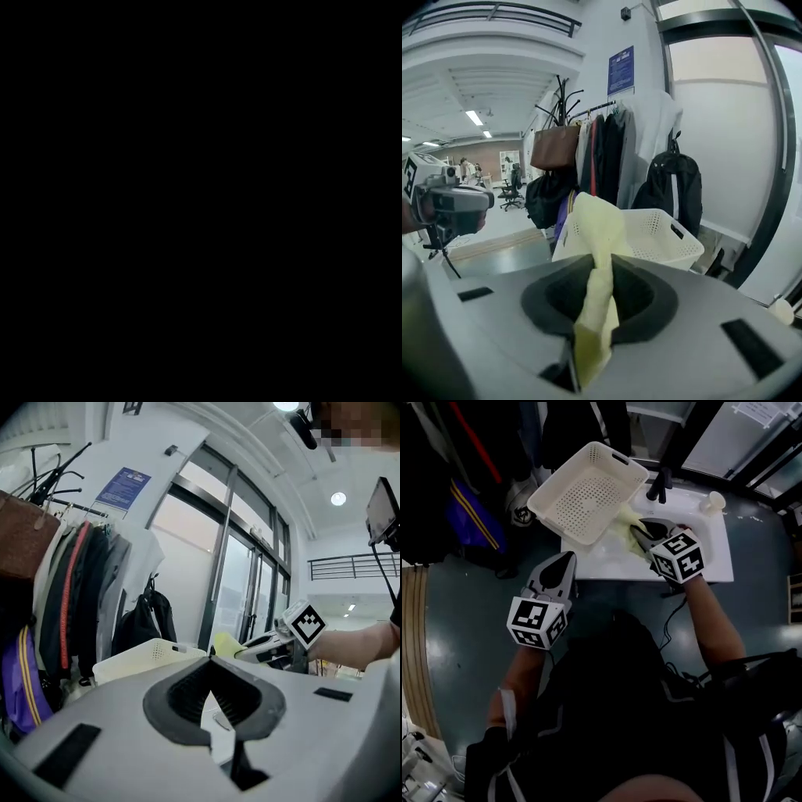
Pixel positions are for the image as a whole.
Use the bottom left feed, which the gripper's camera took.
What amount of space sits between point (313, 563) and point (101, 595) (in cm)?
547.1

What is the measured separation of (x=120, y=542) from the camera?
518 mm

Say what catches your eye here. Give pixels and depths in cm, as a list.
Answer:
- towel (225, 645): 23.8 cm
- basket (143, 663): 42.0 cm

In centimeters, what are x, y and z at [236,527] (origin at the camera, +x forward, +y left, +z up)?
(166.3, -57.6, 120.7)

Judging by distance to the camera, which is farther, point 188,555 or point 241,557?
point 241,557

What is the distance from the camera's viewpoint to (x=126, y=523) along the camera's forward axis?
1.963 ft

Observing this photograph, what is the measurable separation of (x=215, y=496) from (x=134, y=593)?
197.6cm

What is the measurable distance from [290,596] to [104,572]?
3.73 metres

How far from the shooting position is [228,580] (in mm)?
1637

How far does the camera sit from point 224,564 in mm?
1594

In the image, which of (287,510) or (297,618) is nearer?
(297,618)

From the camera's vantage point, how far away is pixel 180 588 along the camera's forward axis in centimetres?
130.5

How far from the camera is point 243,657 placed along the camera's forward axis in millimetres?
222

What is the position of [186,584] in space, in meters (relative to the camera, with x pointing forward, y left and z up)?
(1.336, 0.156, 0.201)

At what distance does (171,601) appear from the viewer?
1258 mm

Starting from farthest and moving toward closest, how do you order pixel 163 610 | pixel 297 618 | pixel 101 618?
pixel 163 610, pixel 101 618, pixel 297 618

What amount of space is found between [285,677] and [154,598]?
73.0 cm

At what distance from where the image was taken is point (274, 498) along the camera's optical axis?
227.3 cm
